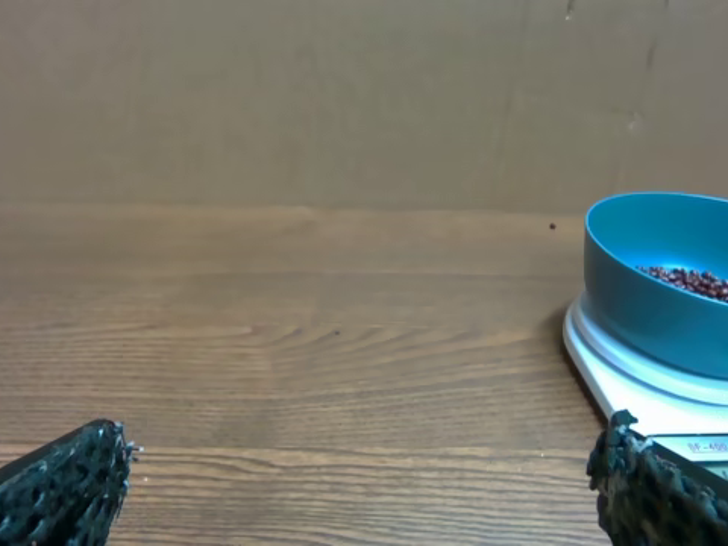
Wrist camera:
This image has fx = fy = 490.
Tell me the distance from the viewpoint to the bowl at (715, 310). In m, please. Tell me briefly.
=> Estimated at 0.26 m.
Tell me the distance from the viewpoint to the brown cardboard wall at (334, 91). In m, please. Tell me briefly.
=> Estimated at 0.56 m.
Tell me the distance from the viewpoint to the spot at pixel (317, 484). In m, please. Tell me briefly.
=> Estimated at 0.28 m.
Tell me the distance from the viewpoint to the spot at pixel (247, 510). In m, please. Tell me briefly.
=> Estimated at 0.27 m.
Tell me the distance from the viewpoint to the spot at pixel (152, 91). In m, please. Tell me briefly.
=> Estimated at 0.56 m.
